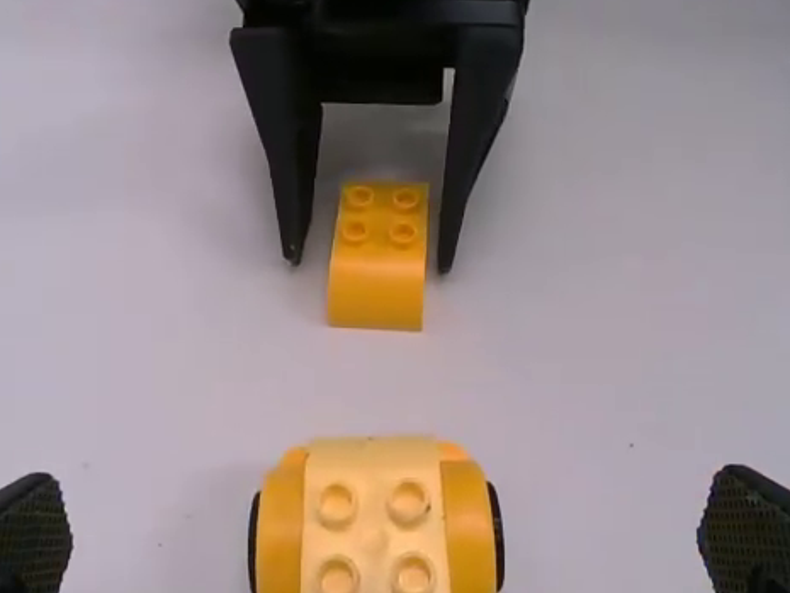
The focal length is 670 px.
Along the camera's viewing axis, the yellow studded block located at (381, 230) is 22 cm out.
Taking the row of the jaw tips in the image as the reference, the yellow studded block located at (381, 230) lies above it.
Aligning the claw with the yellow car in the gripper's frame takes 0 cm to the left and 4 cm down.
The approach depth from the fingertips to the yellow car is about 3 cm.
